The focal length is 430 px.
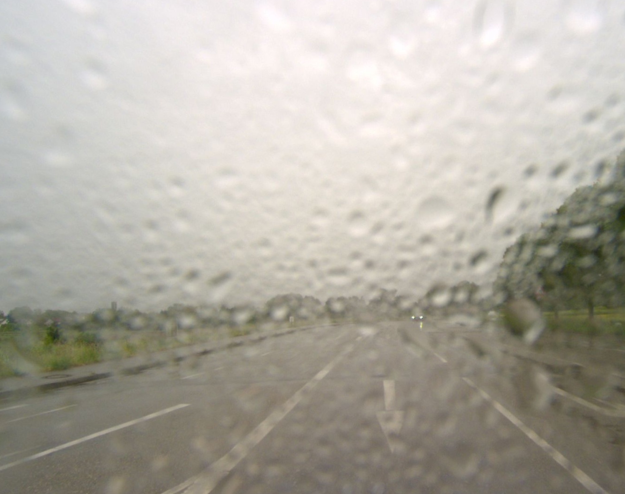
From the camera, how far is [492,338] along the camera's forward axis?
834 inches

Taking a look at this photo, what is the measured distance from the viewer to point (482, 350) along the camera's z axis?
15.3 metres

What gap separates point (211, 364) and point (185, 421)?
9369 mm

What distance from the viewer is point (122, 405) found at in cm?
900

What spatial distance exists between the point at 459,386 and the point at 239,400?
456 cm

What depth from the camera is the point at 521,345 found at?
647 inches

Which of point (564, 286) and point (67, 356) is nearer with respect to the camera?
point (67, 356)

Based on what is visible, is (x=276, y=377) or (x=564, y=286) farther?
(x=564, y=286)

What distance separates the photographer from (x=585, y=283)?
33.9 metres

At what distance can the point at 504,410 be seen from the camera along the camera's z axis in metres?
6.02

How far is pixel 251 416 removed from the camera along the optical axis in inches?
275

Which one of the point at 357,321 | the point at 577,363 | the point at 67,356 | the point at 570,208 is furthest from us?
the point at 357,321

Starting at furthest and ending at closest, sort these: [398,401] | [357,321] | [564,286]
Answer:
[357,321] > [564,286] > [398,401]

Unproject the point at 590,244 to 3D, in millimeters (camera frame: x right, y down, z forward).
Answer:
(18433, -252, 26263)

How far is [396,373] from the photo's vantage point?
10.6 meters

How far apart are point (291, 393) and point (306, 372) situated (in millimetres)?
3168

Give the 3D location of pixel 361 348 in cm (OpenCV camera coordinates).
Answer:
(226, 456, 1860)

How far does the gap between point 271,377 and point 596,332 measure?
1915cm

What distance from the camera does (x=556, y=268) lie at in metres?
33.8

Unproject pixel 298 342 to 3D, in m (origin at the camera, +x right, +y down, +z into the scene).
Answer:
(-0.73, 5.52, 24.19)

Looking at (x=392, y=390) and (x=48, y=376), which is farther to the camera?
(x=48, y=376)

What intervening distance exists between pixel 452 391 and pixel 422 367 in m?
3.49

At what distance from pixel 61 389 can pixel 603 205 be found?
93.7 ft
